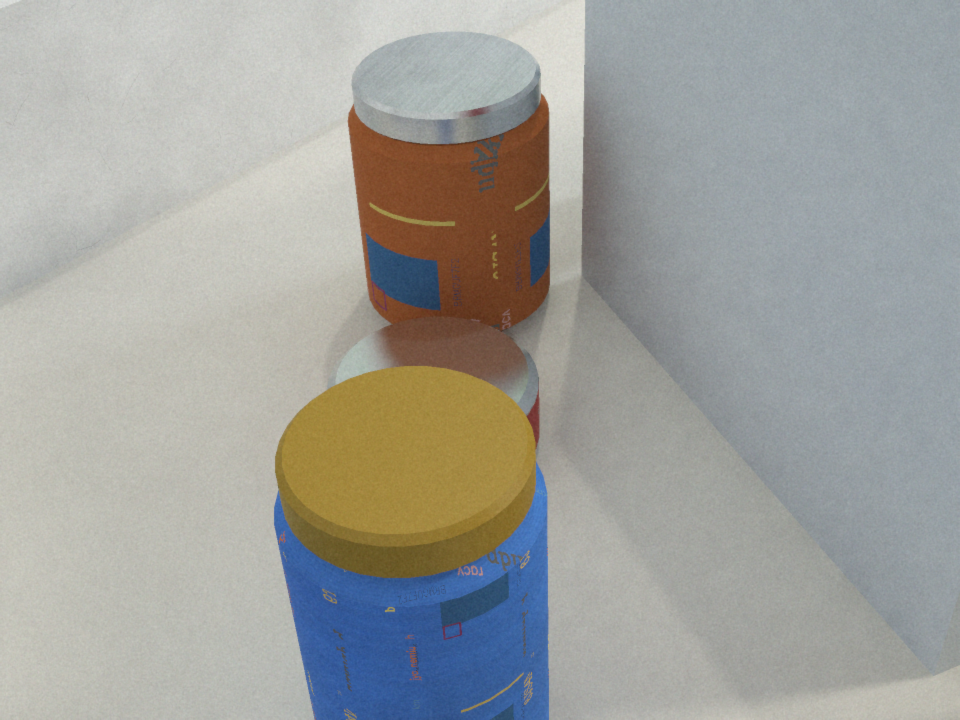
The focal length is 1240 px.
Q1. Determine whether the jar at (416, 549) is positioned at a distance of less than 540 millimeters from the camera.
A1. Yep.

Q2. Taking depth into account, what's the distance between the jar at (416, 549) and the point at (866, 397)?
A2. 187 millimeters.

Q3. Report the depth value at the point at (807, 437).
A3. 449 millimeters.

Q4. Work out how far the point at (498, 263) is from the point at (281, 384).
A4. 110 millimeters.

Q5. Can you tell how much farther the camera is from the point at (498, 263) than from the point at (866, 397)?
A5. 133 millimeters.

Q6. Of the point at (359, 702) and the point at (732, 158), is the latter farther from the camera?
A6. Yep.

